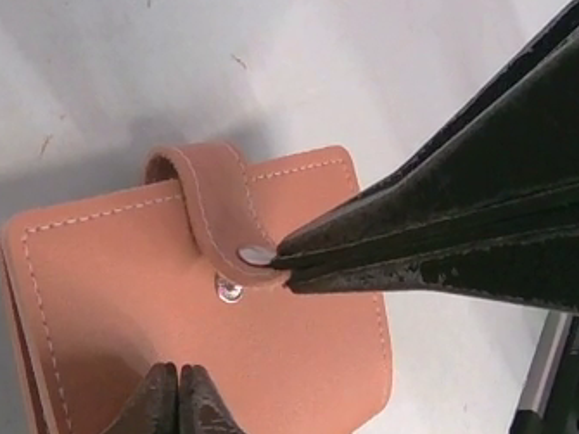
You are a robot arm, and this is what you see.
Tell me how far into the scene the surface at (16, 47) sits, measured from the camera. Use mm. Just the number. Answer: 145
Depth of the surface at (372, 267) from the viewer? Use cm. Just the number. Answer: 13.7
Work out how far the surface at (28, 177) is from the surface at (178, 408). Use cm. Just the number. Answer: 5.9
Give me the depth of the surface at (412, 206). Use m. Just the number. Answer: 0.124
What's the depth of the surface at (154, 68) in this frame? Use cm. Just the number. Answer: 17.6
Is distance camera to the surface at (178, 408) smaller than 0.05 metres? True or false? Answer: false
